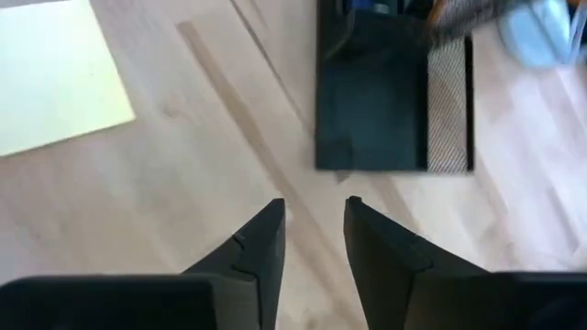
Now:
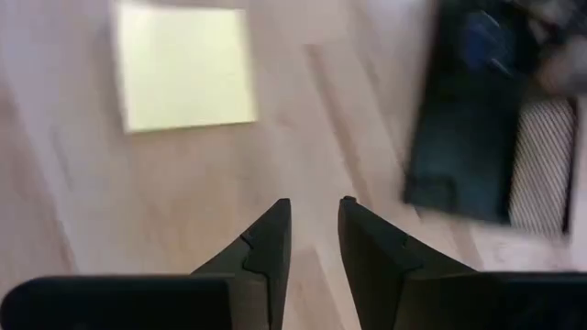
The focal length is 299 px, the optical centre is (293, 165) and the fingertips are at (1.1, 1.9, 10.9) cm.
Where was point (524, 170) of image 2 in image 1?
[435, 117]
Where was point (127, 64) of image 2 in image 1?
out of view
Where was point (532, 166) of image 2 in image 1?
[441, 111]
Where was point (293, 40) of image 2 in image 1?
[164, 20]
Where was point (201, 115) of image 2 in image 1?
[66, 125]
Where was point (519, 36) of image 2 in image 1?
out of view
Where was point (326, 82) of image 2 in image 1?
[211, 59]
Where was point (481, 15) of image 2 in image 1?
out of view
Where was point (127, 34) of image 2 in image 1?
out of view
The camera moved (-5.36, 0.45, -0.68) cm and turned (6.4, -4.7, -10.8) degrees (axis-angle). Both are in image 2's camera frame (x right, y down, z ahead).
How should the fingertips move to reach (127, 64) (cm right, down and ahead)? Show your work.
Same point in image 1: out of view, so can't triangulate
Depth by eye ≈ 18.0 cm
Right of the camera ≈ -10.1 cm
Down from the camera ≈ -6.2 cm
From the fingertips = (right, down, depth) − fingertips = (-10.1, -6.2, 18.0) − (1.1, 1.9, 10.9) = (-11.2, -8.1, 7.1) cm
Would closing now pinch that exact spot? no
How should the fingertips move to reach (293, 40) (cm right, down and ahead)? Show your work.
Same point in image 1: (164, 20)
Lens distortion: small
With the camera's turn undone = (164, 20) rotated by (-6.4, 4.7, 10.8) degrees = (221, 45)
Disparity in x = 221 − 293 = -72 px
Pixels from centre = 221 − 293 = -72 px
Depth = (focal length × move right − pixels from centre × move ahead) / disparity = (299 × (-5.36) − (-72) × (-0.68)) / (-72) = (-1602.64 − 48.96) / (-72) = -1651.6 / (-72) = 22.9 cm
Right of the camera = (x − centre x) × depth / focal length = (293 − 293) × 22.9 / 299 = 0.0 cm
Down from the camera = (y − centre y) × depth / focal length = (40 − 165) × 22.9 / 299 = -9.6 cm
From the fingertips = (right, down, depth) − fingertips = (0.0, -9.6, 22.9) − (1.1, 1.9, 10.9) = (-1.1, -11.5, 12.0) cm
Would closing now pinch that exact spot? no
